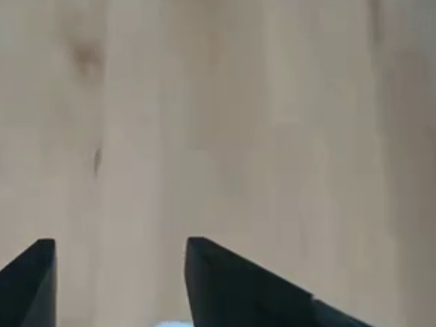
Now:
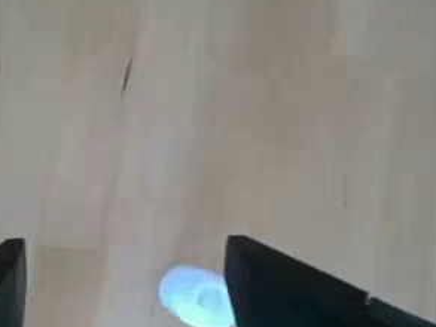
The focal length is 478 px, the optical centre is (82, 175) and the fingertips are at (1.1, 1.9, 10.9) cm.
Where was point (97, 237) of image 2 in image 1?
[87, 301]
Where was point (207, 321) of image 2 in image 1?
out of view
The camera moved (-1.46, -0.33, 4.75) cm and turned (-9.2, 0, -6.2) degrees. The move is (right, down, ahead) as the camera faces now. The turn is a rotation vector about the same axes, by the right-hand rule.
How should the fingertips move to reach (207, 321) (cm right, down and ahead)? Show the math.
Match in image 1: out of view, so can't triangulate
Depth by eye ≈ 25.5 cm
Right of the camera = (x − centre x) × depth / focal length = (207 − 82) × 25.5 / 478 = 6.7 cm
Down from the camera = (y − centre y) × depth / focal length = (321 − 175) × 25.5 / 478 = 7.8 cm
Offset = (right, down, depth) − fingertips = (6.7, 7.8, 25.5) − (1.1, 1.9, 10.9) = (5.6, 5.9, 14.6) cm
Between the fingers? no
